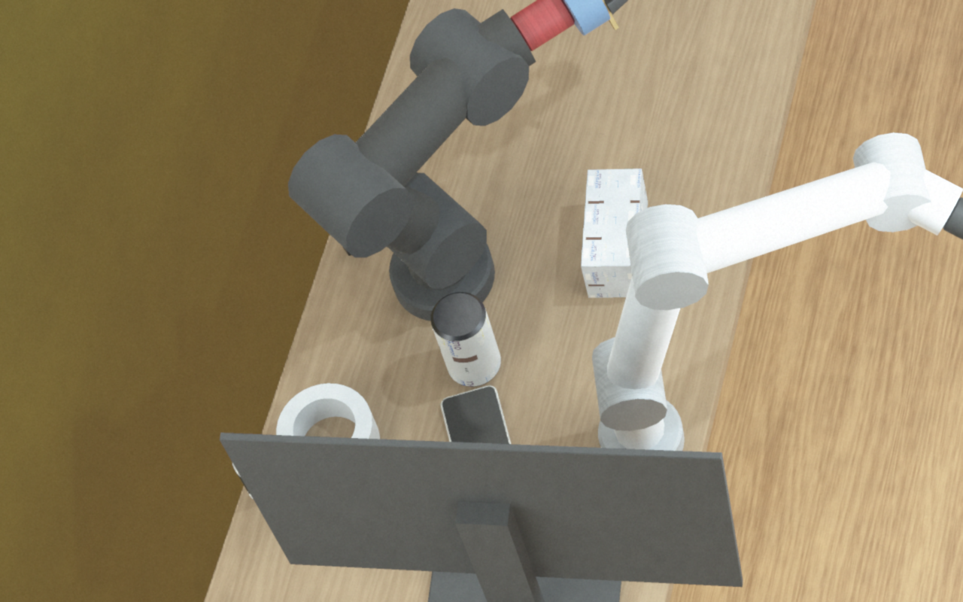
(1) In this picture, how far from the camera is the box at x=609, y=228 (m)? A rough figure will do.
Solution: It's roughly 2.8m from the lens.
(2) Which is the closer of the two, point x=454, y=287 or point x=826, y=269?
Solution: Should be point x=454, y=287.
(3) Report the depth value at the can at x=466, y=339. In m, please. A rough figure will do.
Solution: About 2.7m from the camera.
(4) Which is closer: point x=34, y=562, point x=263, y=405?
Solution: The nearer one is point x=34, y=562.
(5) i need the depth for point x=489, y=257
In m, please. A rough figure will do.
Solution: I'd say 2.9m.
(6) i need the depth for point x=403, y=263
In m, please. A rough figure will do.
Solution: Approximately 2.9m.
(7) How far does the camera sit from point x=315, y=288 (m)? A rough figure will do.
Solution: Close to 3.0m.
